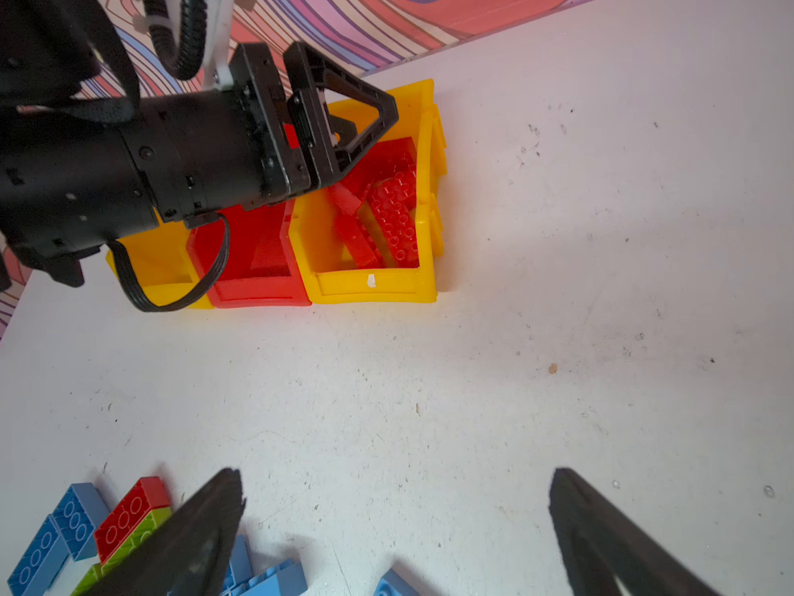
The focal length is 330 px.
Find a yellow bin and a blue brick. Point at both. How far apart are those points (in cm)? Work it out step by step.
Yellow bin: at (336, 282), depth ~ 29.8 cm
Blue brick: at (38, 567), depth ~ 32.4 cm
Offset in the image plane ~ 39.2 cm
Depth offset = 32.4 - 29.8 = 2.6 cm
Distance = sqrt(offset in the image plane**2 + depth offset**2) = sqrt(39.2**2 + 2.6**2) = 39.3 cm
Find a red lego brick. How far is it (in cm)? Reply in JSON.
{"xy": [147, 495], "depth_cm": 31.1}
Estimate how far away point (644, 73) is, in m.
0.32
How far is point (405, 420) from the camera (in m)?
0.28
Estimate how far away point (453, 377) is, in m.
0.28
